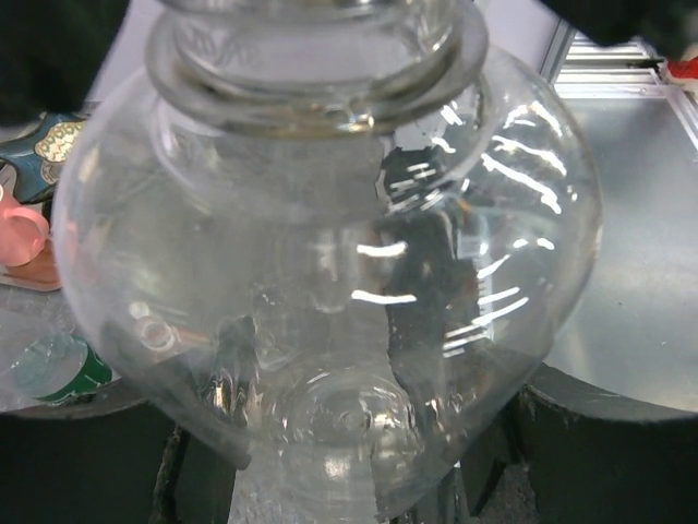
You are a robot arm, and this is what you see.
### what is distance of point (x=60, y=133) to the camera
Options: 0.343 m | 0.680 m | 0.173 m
0.680 m

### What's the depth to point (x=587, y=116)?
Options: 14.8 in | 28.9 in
28.9 in

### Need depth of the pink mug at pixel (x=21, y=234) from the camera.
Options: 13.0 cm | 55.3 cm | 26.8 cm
55.3 cm

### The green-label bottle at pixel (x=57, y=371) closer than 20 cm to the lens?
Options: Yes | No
No

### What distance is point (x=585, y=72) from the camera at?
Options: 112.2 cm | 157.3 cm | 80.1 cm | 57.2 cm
80.1 cm

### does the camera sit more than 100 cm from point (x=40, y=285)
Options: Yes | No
No

